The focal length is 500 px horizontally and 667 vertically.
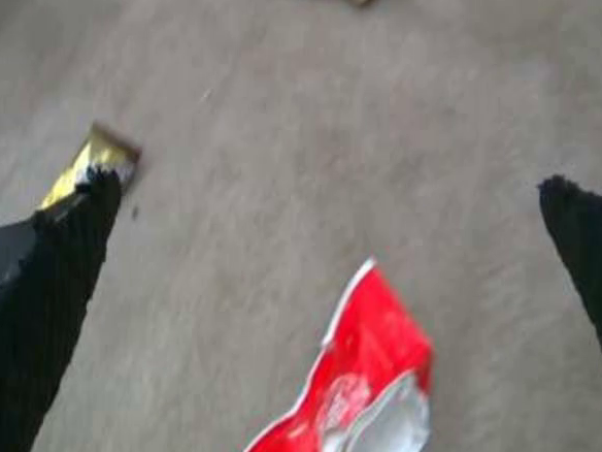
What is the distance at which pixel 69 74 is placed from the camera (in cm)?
64.0

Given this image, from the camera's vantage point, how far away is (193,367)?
424 millimetres

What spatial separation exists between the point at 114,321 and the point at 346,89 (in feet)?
0.985

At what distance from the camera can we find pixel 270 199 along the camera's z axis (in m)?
0.496

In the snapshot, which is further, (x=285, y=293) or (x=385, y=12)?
(x=385, y=12)

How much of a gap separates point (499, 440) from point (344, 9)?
418 millimetres

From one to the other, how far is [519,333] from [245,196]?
0.864ft

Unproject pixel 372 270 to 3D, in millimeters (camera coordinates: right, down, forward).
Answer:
(56, 26, 391)

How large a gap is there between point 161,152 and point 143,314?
0.154 meters

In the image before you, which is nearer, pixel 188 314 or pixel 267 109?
pixel 188 314

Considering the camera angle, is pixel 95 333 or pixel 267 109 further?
pixel 267 109

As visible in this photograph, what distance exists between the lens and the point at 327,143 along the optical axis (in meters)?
0.521

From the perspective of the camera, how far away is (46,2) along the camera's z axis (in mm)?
733

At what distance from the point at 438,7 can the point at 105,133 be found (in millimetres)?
405

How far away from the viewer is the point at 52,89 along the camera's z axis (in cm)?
63.1

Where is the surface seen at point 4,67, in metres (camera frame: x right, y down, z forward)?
(-0.404, -0.162, 0.668)

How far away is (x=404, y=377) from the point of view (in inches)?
12.81

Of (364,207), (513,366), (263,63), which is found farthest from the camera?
(263,63)

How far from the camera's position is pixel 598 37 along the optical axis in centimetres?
53.9

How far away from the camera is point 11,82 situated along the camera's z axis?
650 millimetres

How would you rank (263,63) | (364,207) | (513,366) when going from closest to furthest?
(513,366) → (364,207) → (263,63)

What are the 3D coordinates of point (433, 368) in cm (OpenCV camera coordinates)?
(10.3, 8.3, 39.7)

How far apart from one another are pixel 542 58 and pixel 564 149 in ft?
0.332
